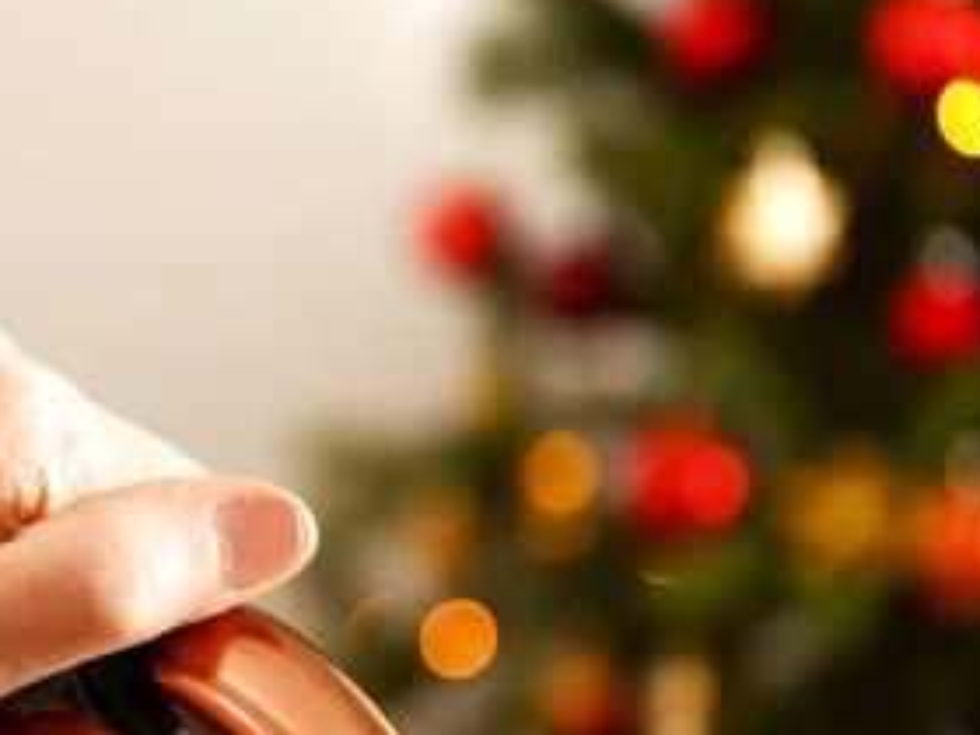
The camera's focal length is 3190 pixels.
Question: Is the gold ornament located at (782,218)'s width under 0.3 feet?
A) Yes B) No
Answer: A

Question: Could you estimate how far the red ornament located at (932,40) is from the camera?
A) 2 feet B) 4 feet
Answer: B

Question: So how far away from us is the gold ornament located at (782,218) in this picture?
A) 4 feet B) 2 feet C) 9 feet D) 20 feet
Answer: A

